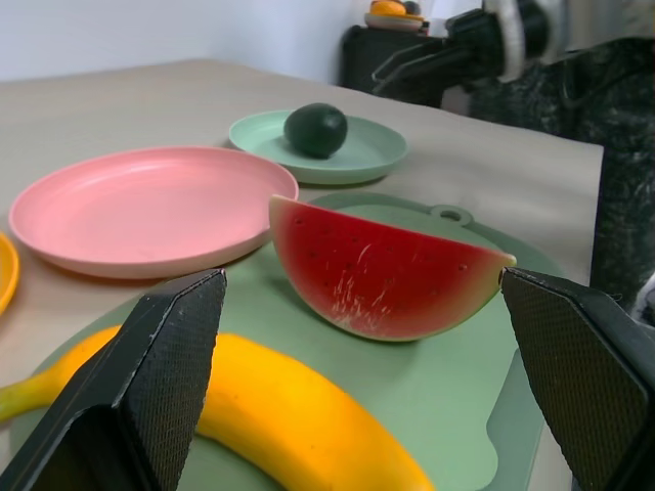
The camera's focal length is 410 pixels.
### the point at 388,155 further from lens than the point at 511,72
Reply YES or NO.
YES

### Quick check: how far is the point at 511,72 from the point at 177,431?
32.2 cm

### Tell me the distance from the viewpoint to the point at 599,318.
6.7 cm

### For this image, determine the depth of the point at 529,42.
28.6 cm

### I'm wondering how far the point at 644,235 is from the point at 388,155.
62.7 cm

